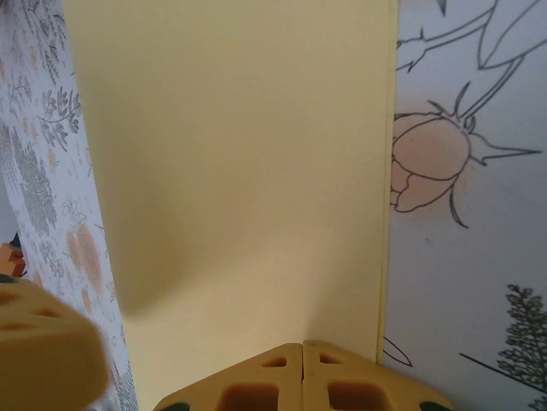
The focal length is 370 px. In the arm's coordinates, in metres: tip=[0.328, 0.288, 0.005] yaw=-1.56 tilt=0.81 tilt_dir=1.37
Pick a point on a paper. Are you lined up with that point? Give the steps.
Paper: pixel (236, 160)
Spot straight below the gripper: (308, 358)
Offset right in the picture: about -0.024 m
Offset up in the picture: about 0.048 m
Picture right, in the arm's axes = (cos(yaw), sin(yaw)) = (cos(-1.56), sin(-1.56)) = (0.011, -1.000)
Picture up, in the arm's axes = (-sin(yaw), cos(yaw)) = (1.000, 0.011)
Move = offset right * picture right + offset up * picture up = -0.024 * (0.011, -1.000) + 0.048 * (1.000, 0.011) = (0.048, 0.025) m
Target = tip + move = (0.328, 0.288) + (0.048, 0.025) = (0.376, 0.313) m
Length of the move = sqrt(0.048^2 + 0.025^2) = 0.054 m
Lined up (within 0.02 m)? 0.054 >= 0.02, so no
